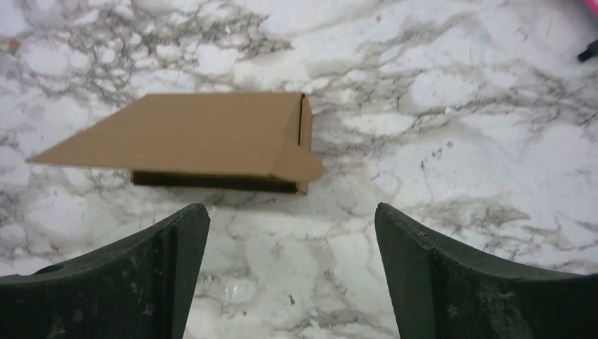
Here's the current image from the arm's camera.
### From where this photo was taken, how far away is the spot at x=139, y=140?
234mm.

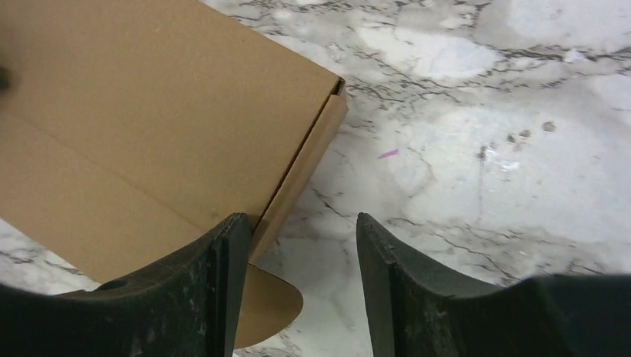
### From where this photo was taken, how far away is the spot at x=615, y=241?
174mm.

